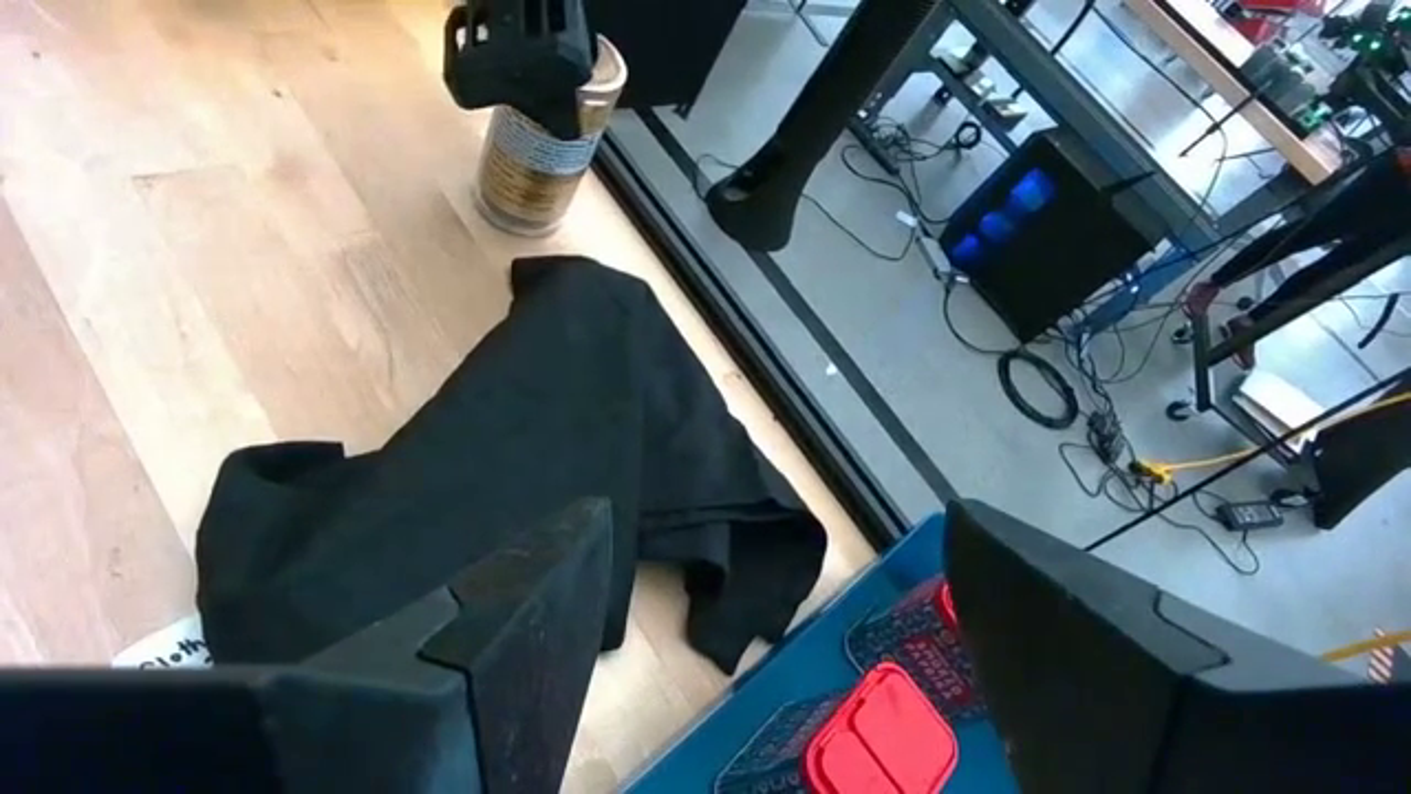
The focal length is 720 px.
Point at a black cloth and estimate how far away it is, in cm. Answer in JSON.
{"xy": [576, 411], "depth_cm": 33.9}
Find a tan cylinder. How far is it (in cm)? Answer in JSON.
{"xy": [536, 164], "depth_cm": 39.4}
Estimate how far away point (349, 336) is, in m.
0.350
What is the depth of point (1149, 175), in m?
2.020
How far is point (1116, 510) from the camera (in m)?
2.123
